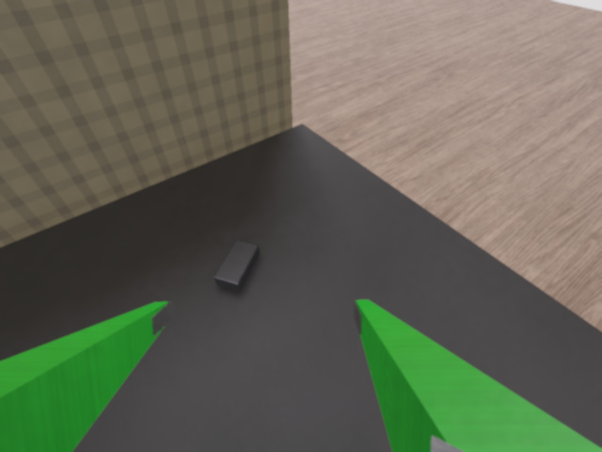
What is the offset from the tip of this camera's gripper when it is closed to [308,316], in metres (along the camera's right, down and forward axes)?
(0.024, 0.042, 0.139)

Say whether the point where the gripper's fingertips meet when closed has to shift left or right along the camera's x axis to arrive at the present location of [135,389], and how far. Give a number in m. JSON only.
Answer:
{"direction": "left", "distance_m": 0.109}

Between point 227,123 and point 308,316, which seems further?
point 227,123

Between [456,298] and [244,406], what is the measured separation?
0.207 m

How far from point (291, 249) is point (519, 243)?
1.259 metres

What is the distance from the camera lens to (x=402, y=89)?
213.4cm

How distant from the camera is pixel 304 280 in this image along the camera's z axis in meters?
0.319

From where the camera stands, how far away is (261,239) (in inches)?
13.95

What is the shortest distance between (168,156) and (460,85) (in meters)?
2.267

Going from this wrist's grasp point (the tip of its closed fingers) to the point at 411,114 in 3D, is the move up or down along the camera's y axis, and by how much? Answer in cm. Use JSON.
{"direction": "up", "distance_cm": 69.0}

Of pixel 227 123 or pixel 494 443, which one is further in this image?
pixel 227 123

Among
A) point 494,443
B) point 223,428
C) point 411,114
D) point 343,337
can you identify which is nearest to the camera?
point 494,443

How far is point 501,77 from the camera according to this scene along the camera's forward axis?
223.7cm

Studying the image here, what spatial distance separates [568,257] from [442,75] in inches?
61.14

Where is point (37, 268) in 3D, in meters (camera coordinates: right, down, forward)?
(-0.266, 0.043, 0.332)

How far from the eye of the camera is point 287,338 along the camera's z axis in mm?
280

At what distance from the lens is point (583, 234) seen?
1295mm

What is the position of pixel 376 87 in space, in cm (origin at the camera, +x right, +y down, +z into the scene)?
(49.7, -91.1, 216.5)

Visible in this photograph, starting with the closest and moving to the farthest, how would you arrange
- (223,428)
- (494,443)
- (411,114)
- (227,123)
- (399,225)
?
(494,443)
(223,428)
(399,225)
(227,123)
(411,114)

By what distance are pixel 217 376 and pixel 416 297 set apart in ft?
0.610

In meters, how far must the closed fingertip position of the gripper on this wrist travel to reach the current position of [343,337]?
0.148

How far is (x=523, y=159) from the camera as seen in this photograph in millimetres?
1624

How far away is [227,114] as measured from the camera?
0.472m

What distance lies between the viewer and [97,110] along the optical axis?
0.370 m

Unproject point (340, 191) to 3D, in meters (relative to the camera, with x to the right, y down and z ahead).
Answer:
(0.049, -0.042, 0.404)

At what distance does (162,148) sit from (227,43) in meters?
0.158
